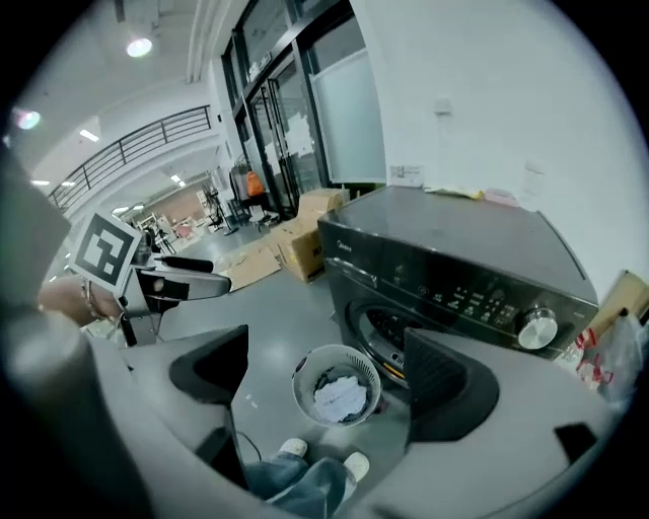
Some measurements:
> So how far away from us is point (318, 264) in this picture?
1426 mm from the camera.
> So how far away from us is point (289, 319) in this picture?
1125 mm from the camera.
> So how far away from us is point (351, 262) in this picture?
349 mm from the camera.
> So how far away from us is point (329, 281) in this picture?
494 mm from the camera.
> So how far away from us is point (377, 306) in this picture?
356 mm from the camera.
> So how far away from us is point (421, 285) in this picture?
228 mm from the camera.
